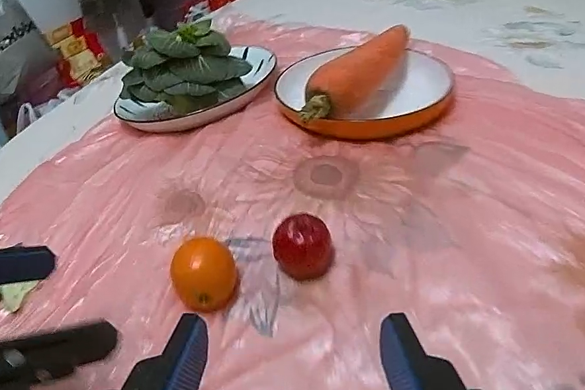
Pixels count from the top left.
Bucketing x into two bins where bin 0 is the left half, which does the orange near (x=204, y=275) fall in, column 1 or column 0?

column 0

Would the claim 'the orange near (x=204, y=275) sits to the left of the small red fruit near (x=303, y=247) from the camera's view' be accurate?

yes

